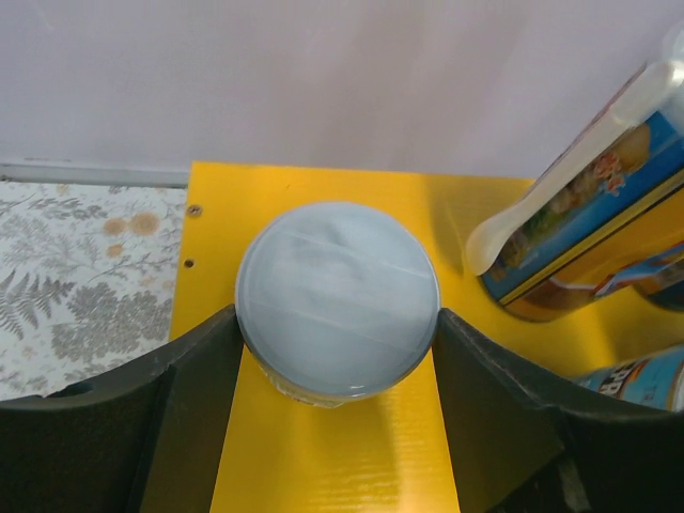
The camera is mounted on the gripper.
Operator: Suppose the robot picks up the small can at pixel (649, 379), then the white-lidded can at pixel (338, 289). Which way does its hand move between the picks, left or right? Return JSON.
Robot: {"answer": "left"}
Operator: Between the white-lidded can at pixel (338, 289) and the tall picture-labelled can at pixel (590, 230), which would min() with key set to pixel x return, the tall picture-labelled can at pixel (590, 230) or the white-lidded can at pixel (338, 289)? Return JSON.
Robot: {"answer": "the white-lidded can"}
